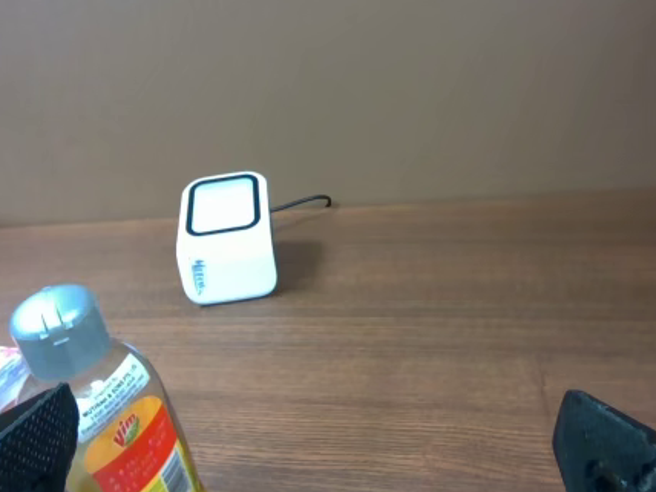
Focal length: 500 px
From where the picture was taken, the bottle is about 199 millimeters away.
Judging by eye, the white-faced barcode scanner is 453 millimeters from the camera.
The real width of the white-faced barcode scanner is roughly 87 millimeters.
